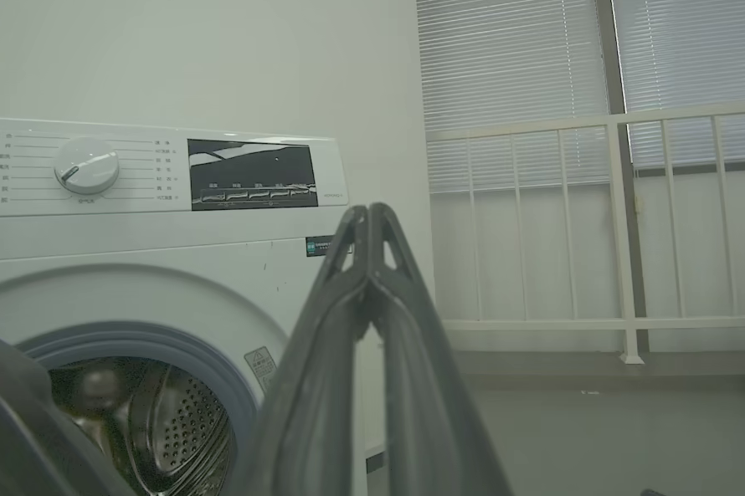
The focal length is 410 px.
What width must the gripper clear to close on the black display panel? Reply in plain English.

8.2 cm, roughly.

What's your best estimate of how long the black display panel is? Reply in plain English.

It's 14.5 cm long.

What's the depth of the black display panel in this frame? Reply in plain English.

It's 49.4 cm away.

